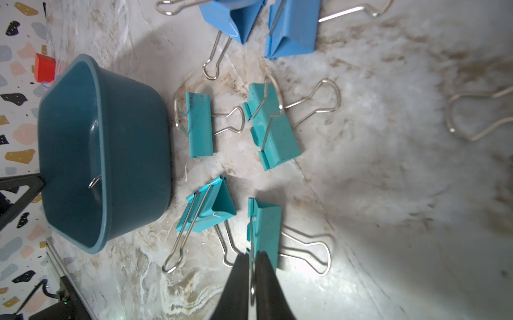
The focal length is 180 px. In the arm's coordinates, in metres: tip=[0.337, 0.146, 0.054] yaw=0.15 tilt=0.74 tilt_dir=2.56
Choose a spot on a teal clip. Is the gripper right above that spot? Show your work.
Teal clip: at (266, 230)
Going straight down, the gripper lands at: (281, 238)
Error right in the image ≈ -0.006 m
Error up in the image ≈ 0.008 m
Image right, in the arm's axes = (cos(yaw), sin(yaw)) = (cos(0.15), sin(0.15)) = (0.989, 0.149)
Image up, in the arm's axes = (-sin(yaw), cos(yaw)) = (-0.149, 0.989)
Move = error right × image right + error up × image up = -0.006 × (0.989, 0.149) + 0.008 × (-0.149, 0.989) = (-0.007, 0.007) m
Goal = tip + move = (0.337, 0.146) + (-0.007, 0.007) = (0.330, 0.153) m
Distance to move = √((-0.007)² + 0.007²) = 0.010 m
Lined up (within 0.02 m)? 0.010 < 0.02, so yes
